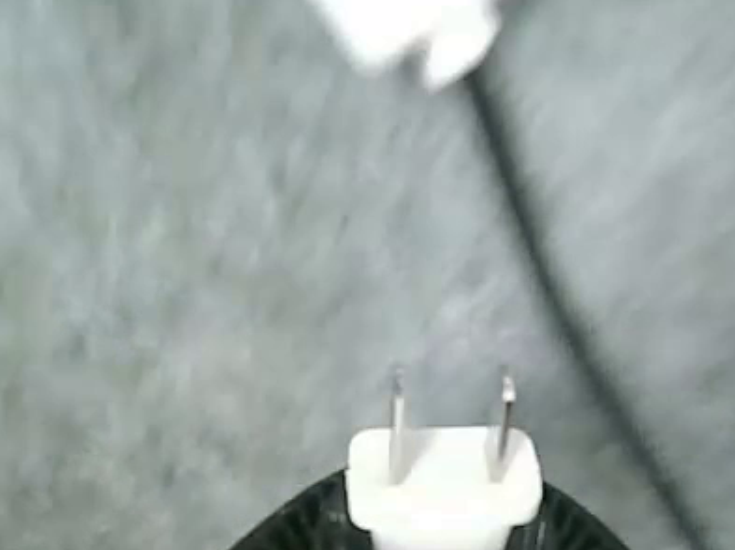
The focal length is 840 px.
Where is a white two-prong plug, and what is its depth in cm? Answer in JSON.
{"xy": [440, 494], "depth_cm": 11.1}
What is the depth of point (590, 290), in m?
0.163
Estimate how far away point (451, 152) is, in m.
0.149
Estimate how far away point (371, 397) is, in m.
0.166
